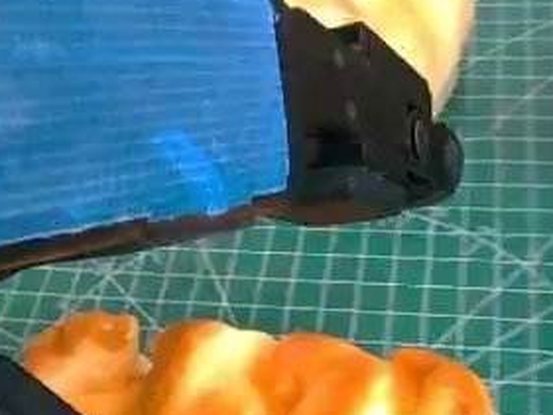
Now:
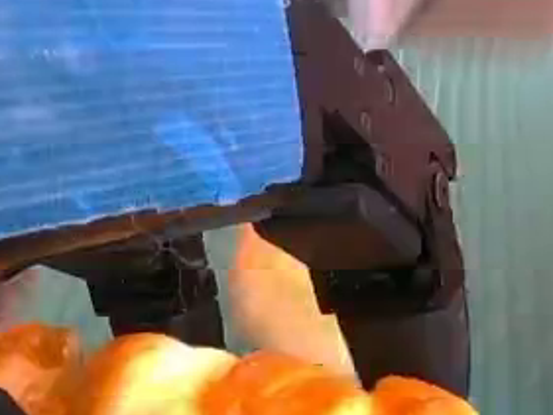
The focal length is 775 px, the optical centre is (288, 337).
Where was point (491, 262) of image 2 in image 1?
[526, 20]
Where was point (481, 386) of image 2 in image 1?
[514, 151]
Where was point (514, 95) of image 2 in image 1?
out of view
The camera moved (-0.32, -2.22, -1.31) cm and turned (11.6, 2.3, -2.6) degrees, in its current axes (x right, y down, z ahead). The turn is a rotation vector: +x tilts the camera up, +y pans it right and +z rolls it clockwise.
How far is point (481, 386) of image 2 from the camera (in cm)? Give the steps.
Same point in image 1: (514, 151)
Lens distortion: small
Corrected for the turn = (514, 151) rotated by (-11.6, -2.3, 2.6) degrees = (480, 322)
Shift in y = 322 - 386 = -64 px
Pixels from centre = 322 - 337 = -15 px
Depth = (focal length × move down - pixels from centre × move ahead) / shift = (775 × (-2.22) - (-15) × (-1.31)) / (-64) = (-1720.5 - 19.65) / (-64) = -1740.15 / (-64) = 27.2 cm
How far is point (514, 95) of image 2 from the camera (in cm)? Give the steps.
Same point in image 1: out of view, so can't triangulate
Depth by eye ≈ 39.5 cm
